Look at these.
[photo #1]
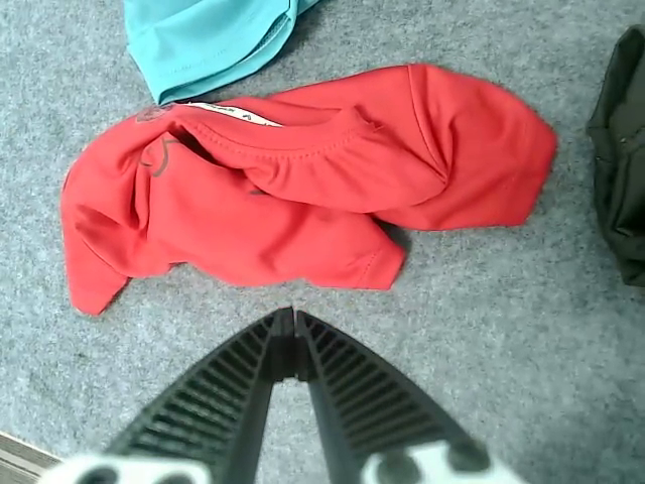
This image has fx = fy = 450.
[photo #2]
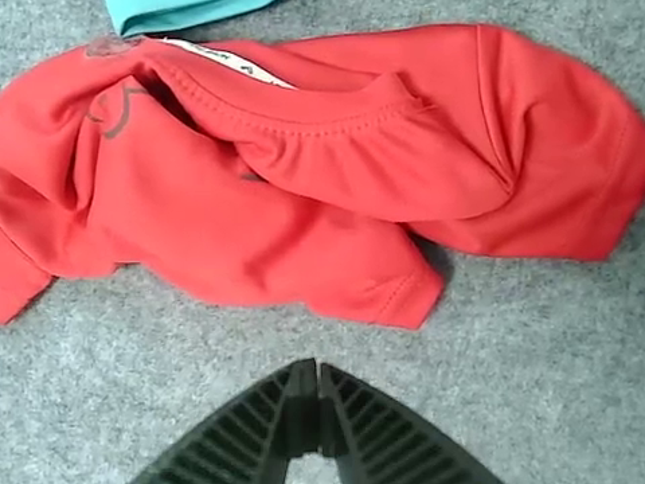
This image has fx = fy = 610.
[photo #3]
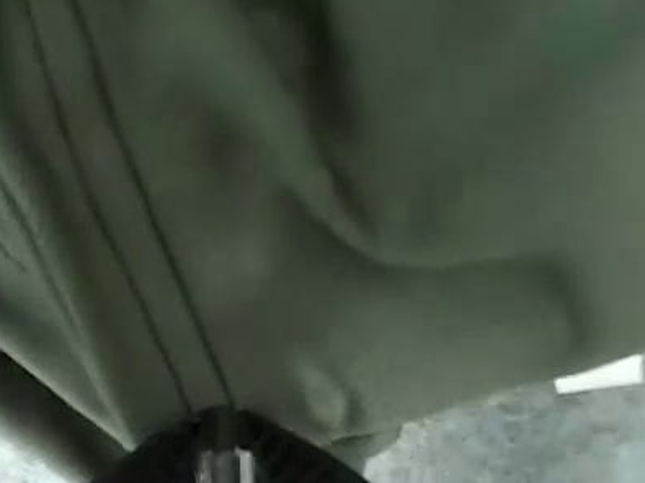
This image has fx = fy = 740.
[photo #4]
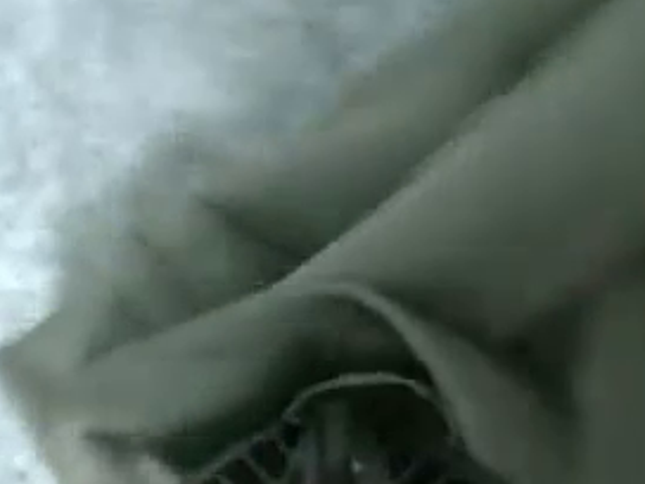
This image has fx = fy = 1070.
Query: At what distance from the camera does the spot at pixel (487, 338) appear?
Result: 13.7 cm
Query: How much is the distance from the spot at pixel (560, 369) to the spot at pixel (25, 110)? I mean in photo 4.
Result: 7.9 cm
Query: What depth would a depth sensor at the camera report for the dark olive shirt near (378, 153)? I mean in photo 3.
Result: 13.0 cm
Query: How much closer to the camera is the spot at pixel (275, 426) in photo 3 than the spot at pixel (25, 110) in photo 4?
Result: 2.5 cm
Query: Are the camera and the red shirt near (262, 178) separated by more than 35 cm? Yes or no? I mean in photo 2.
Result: no
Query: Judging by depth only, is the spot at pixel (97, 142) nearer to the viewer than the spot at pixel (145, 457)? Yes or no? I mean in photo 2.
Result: yes
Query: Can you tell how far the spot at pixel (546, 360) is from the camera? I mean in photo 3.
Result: 14.0 cm
